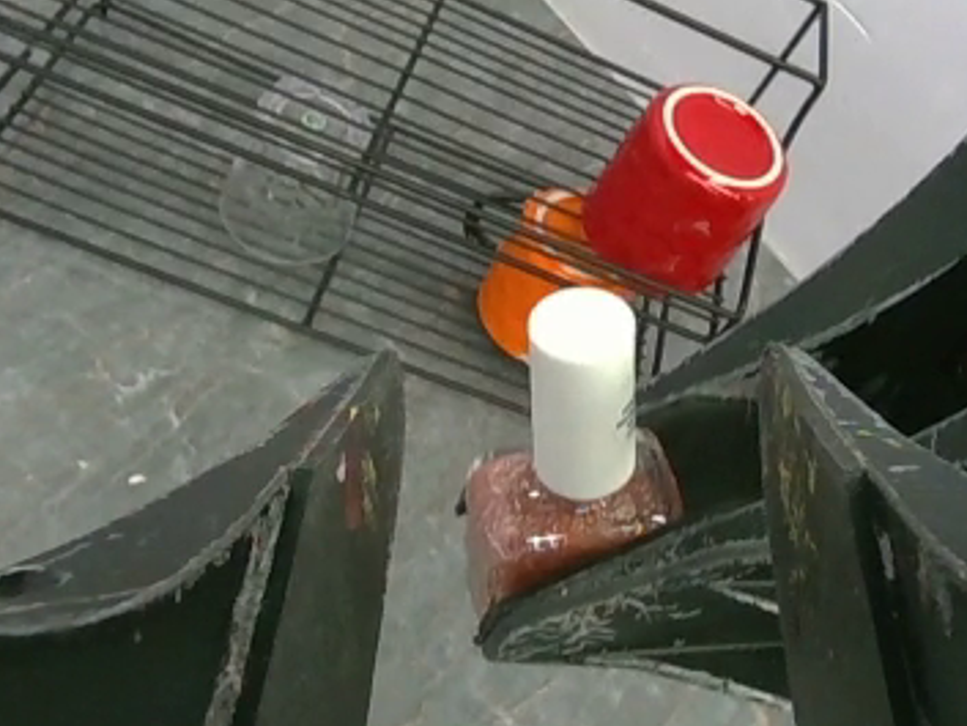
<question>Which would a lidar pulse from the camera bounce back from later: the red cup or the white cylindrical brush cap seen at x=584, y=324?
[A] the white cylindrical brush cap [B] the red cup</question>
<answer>B</answer>
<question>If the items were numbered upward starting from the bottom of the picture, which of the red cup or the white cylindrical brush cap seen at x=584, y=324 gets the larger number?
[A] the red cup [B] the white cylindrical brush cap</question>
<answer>A</answer>
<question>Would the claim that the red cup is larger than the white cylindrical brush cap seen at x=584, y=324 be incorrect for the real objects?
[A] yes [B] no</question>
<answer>B</answer>
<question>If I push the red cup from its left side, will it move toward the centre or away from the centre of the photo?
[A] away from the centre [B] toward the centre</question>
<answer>A</answer>
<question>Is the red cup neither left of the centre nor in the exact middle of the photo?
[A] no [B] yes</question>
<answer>B</answer>
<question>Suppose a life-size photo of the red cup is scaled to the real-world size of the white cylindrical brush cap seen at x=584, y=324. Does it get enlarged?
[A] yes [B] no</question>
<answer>B</answer>
